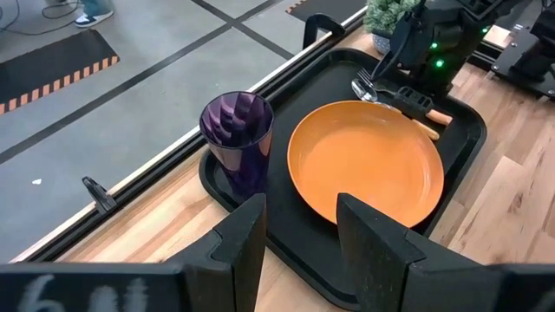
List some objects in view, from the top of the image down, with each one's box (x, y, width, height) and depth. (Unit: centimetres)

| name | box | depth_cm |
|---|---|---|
| black tray | [199, 49, 287, 261] | 42.2 |
| spoon | [351, 79, 89, 61] | 58.4 |
| purple cup | [199, 91, 75, 109] | 38.0 |
| orange plate | [287, 101, 157, 126] | 50.2 |

